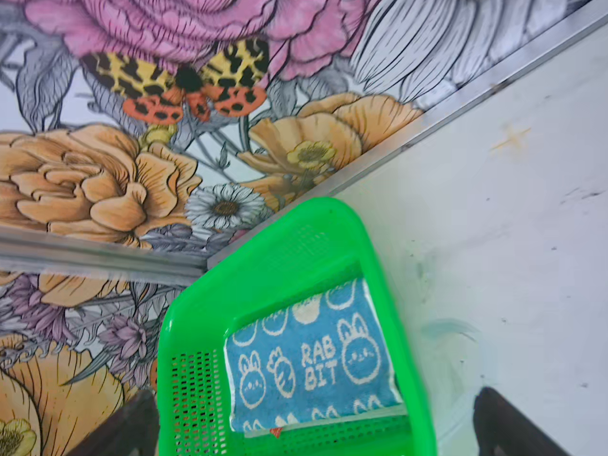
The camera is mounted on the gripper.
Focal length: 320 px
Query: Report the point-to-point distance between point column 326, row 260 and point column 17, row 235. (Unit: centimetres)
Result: 42.6cm
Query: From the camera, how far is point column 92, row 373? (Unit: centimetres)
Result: 48.4cm
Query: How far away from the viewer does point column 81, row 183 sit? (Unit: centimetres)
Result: 40.6cm
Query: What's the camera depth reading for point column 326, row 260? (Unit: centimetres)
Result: 40.7cm
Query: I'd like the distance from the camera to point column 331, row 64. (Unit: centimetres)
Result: 31.4cm
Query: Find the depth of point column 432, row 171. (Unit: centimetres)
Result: 35.3cm
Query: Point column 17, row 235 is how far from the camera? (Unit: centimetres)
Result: 46.2cm
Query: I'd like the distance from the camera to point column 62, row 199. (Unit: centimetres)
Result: 42.6cm
